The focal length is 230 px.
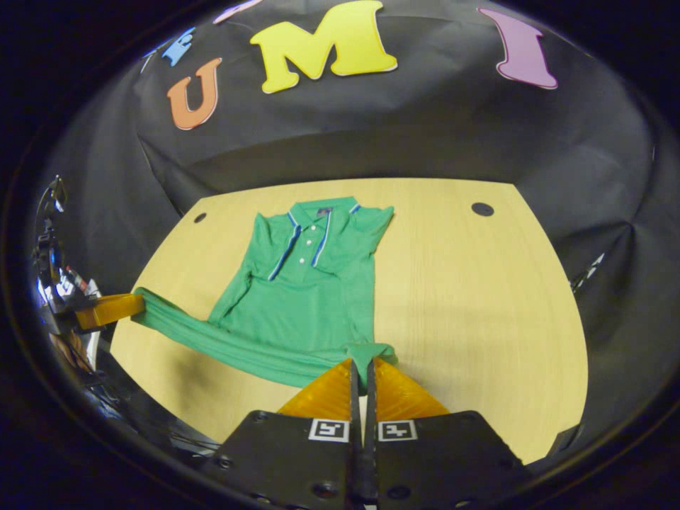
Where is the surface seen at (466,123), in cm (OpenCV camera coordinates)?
(28.5, -36.0, 39.0)

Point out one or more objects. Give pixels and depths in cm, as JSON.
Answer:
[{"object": "shirt", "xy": [308, 283], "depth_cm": 38.6}, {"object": "table", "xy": [478, 304], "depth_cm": 29.0}]

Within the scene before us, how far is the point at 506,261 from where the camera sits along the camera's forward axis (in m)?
0.331

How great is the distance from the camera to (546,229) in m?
0.464

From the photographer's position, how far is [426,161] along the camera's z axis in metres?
0.521

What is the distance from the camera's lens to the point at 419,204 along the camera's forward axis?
0.494m

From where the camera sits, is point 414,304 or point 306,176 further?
point 306,176

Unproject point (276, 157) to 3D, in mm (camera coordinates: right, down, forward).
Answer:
(-196, -328, 605)

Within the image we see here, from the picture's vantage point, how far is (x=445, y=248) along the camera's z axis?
0.384m

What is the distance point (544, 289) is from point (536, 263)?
0.068m

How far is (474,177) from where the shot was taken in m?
0.519

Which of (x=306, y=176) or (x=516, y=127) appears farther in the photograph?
(x=306, y=176)

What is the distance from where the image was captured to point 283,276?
409 mm

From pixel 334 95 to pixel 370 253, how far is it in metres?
0.434

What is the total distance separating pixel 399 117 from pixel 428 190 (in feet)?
0.745

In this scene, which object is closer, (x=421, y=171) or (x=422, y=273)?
(x=422, y=273)

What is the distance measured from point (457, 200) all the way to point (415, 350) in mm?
407

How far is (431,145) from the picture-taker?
47.8cm
